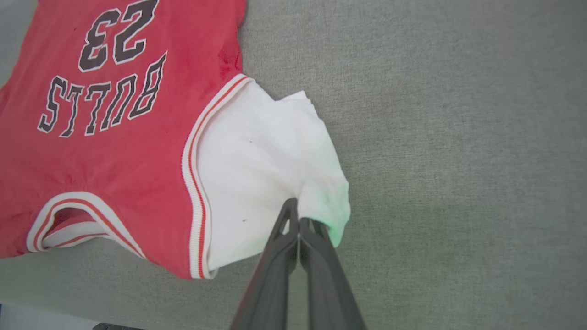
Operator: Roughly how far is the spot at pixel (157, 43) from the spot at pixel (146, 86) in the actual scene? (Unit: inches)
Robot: Looks like 1.9 inches.
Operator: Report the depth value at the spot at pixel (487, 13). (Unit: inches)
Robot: 6.9 inches from the camera.
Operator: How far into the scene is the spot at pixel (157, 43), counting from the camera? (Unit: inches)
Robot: The camera is 8.8 inches from the spot at pixel (157, 43).
